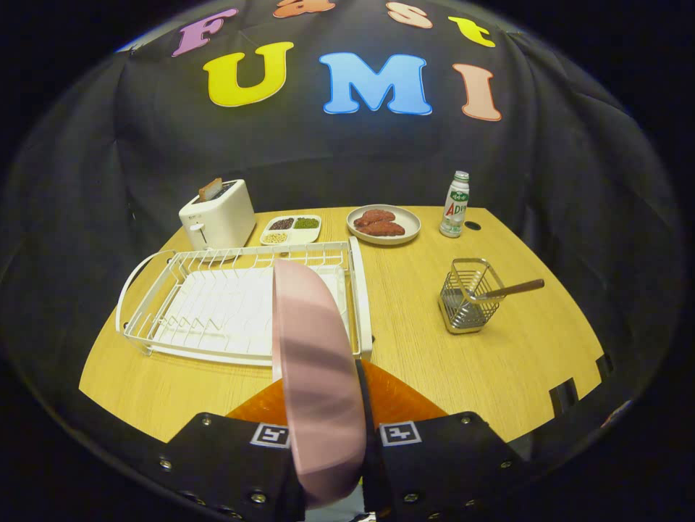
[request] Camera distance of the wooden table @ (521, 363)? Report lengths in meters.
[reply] 0.247 meters
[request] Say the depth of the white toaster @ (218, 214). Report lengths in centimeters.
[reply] 44.3 centimeters
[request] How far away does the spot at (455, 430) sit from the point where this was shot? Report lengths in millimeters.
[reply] 56 millimeters
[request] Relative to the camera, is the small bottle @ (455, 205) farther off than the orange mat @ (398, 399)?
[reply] Yes
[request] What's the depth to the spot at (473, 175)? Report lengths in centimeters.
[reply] 75.1 centimeters
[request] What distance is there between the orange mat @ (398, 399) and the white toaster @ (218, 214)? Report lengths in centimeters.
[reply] 49.8 centimeters
